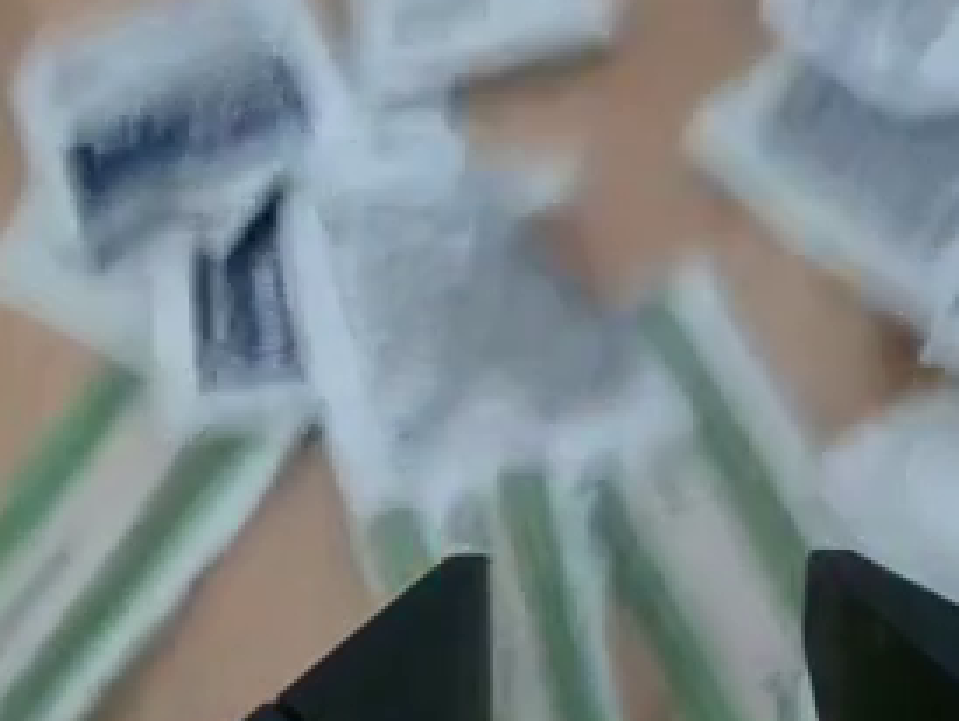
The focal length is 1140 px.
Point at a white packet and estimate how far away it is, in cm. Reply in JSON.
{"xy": [180, 96], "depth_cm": 17.7}
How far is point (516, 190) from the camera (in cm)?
16.7
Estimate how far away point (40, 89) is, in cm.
17.9
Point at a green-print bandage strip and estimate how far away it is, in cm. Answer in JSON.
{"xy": [530, 509], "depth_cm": 15.2}
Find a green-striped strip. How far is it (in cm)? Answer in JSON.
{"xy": [40, 484], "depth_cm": 16.0}
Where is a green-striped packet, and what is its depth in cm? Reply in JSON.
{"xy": [131, 498], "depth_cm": 15.8}
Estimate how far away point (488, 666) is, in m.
0.095
